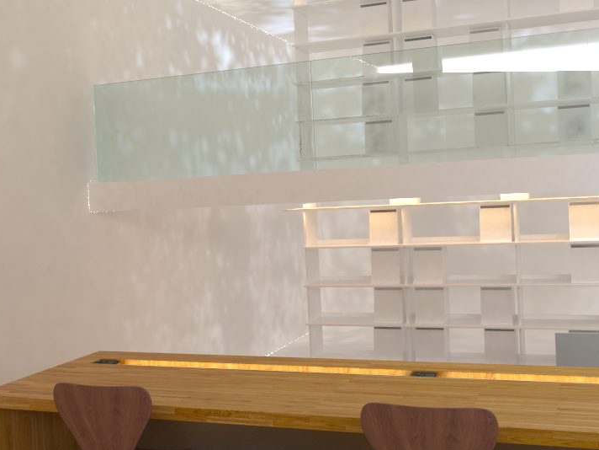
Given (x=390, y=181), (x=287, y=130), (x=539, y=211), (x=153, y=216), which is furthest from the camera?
(x=539, y=211)

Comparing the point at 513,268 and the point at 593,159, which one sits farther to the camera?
the point at 513,268

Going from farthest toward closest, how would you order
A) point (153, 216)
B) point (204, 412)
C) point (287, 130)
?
point (153, 216)
point (287, 130)
point (204, 412)

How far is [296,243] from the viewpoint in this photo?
9.83 metres

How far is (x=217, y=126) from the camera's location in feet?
18.0

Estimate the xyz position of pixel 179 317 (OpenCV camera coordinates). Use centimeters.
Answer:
(-112, 86, 701)

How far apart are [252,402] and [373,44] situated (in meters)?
4.38

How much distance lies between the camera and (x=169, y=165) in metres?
5.64

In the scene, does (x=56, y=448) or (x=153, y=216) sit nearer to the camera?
(x=56, y=448)

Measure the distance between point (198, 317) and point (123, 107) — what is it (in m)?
2.44

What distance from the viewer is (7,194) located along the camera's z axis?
4992 millimetres

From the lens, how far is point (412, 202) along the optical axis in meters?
6.14

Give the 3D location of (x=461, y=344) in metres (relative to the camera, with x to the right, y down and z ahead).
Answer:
(1.94, 1.42, 8.93)

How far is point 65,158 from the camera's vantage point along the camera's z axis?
5.54 meters

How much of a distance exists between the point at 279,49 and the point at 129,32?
3.42 m

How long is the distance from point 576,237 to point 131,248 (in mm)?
3595

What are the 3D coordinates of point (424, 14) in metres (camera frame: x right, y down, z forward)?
(1.02, -1.72, 6.04)

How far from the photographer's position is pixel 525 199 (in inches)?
230

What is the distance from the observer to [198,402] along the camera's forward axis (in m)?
2.59

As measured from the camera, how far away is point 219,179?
537 centimetres

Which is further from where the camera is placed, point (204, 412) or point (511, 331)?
point (511, 331)

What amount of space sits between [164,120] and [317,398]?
139 inches

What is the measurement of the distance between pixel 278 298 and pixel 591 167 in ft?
17.4
